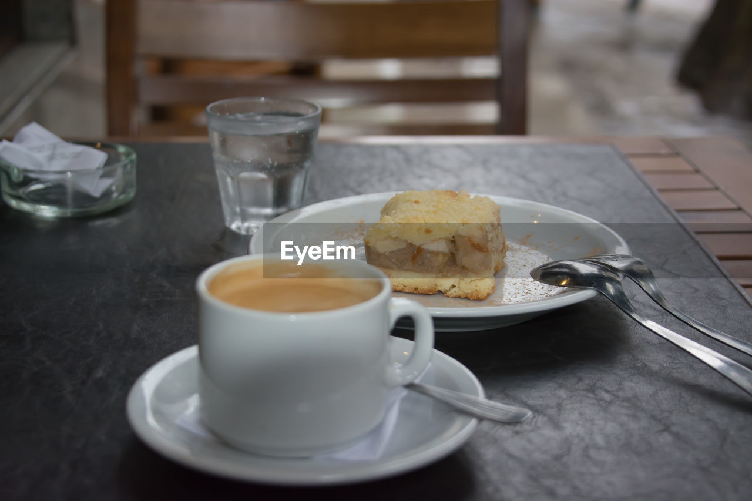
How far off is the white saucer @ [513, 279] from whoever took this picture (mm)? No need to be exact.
618 mm
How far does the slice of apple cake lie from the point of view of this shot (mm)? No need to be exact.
604 mm
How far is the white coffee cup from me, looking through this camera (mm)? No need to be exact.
428 mm
